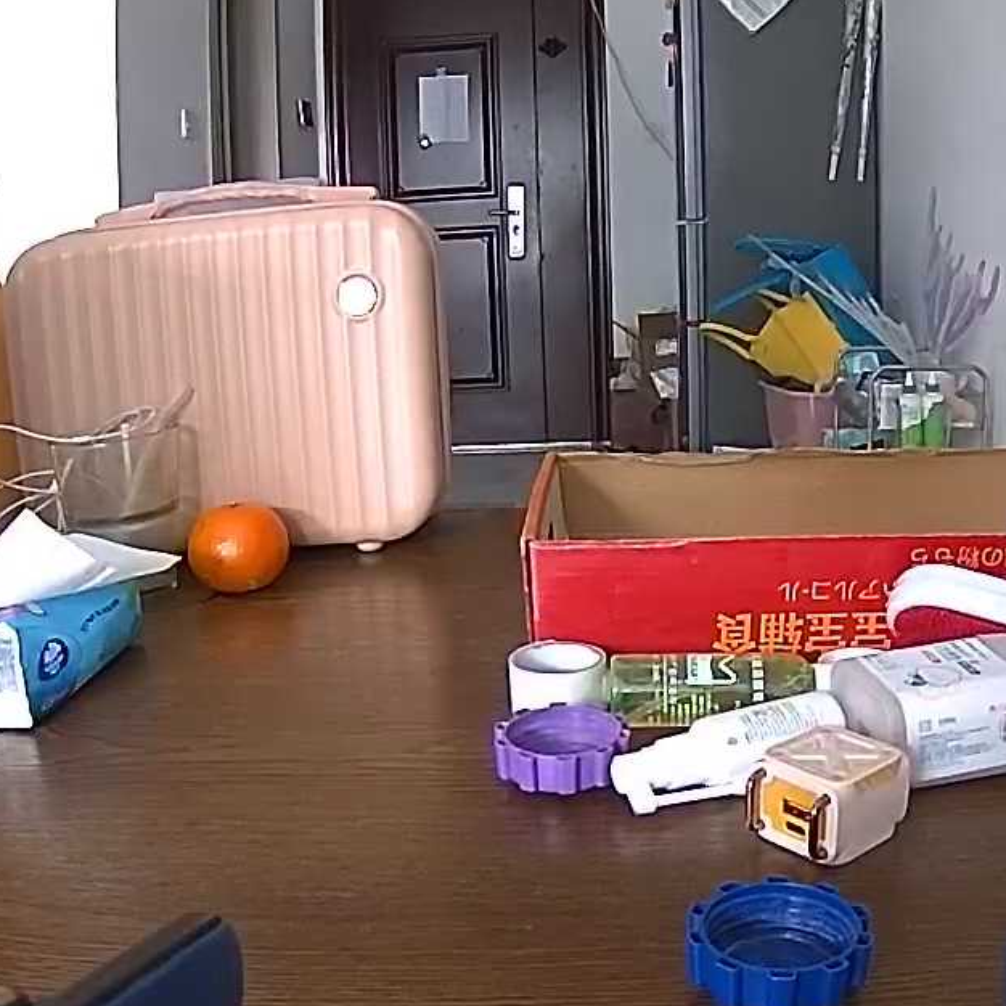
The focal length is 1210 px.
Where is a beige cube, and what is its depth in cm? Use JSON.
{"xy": [831, 799], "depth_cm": 40.3}
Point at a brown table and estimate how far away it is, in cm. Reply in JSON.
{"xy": [346, 844], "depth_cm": 43.5}
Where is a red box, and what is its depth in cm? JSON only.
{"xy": [844, 587], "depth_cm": 56.1}
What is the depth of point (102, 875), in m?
0.41
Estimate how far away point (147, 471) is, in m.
0.74
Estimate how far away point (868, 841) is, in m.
0.42
